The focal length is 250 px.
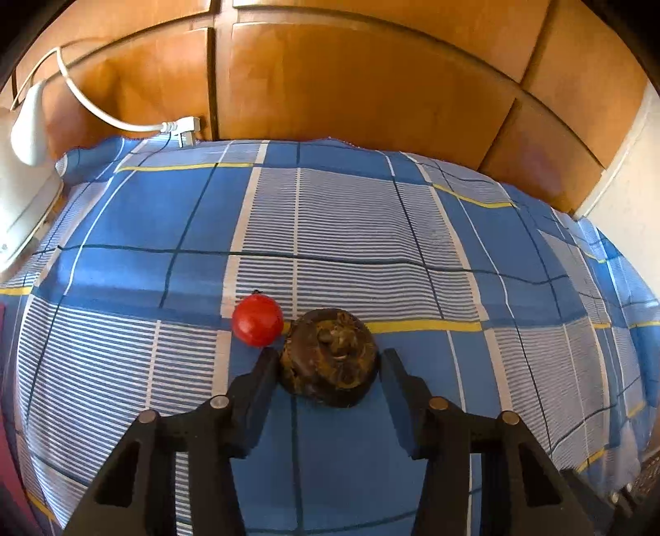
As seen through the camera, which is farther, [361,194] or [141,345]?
[361,194]

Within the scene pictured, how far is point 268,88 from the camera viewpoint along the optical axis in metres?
0.214

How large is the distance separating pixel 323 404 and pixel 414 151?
0.331 metres

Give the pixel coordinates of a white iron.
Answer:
(20,181)

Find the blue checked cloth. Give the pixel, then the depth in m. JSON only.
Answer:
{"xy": [371, 230], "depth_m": 0.187}

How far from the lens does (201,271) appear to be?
0.470 feet

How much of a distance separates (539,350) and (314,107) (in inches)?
13.31

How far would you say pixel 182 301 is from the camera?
0.427 feet

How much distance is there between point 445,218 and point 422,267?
0.076 metres

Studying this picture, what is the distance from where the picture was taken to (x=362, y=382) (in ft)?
0.344

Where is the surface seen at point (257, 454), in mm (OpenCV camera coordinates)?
(-33, 77, 96)

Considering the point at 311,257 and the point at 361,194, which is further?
the point at 361,194

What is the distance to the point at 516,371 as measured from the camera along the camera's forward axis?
140 millimetres

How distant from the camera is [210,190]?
0.605 ft

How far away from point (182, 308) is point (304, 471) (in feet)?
0.355

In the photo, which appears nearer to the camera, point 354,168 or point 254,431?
point 254,431

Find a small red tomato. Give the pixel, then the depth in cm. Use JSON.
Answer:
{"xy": [258, 319], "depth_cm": 11.5}

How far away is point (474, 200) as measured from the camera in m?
0.249

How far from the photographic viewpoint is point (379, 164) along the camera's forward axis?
243 mm

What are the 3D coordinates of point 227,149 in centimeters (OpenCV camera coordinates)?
(-10.6, -14.6, 22.4)

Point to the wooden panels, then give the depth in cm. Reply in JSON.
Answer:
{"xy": [351, 83], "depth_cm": 21.7}
